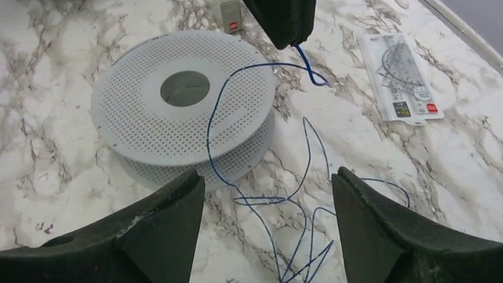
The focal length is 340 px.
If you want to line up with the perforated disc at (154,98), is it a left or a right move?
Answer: left
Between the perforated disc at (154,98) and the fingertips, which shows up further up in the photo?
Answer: the perforated disc at (154,98)
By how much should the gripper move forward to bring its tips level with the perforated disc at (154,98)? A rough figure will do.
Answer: 18 cm
